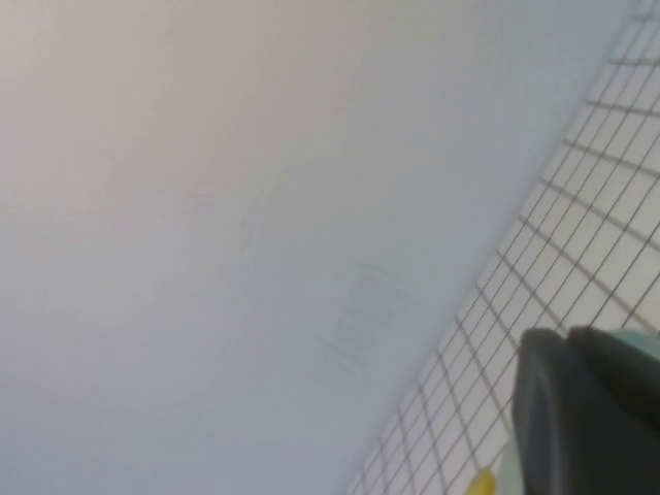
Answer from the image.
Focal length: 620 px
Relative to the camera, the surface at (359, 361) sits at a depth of 33 inches.
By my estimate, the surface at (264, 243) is 30 inches from the camera.
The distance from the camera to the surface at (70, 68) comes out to 26 inches.
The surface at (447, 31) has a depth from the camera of 28 inches.
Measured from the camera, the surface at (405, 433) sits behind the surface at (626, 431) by 30 inches.
